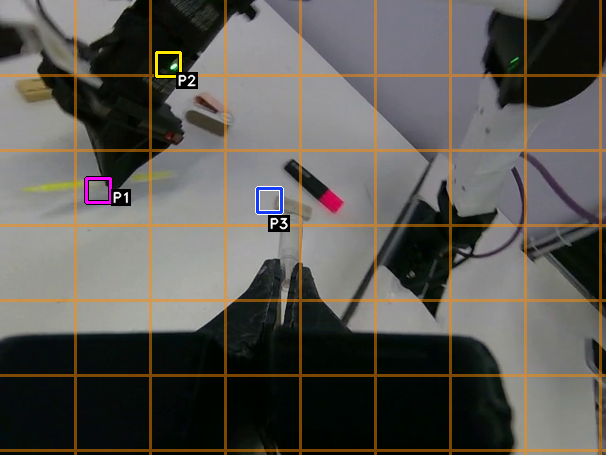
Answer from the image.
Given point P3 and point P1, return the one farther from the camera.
Comparing point P3 with point P1, the object at greater depth is point P3.
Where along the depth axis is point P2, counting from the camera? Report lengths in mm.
From where the picture was taken, point P2 is about 283 millimeters away.
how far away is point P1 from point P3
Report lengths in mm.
The estimated distance from point P1 to point P3 is 212 millimeters.
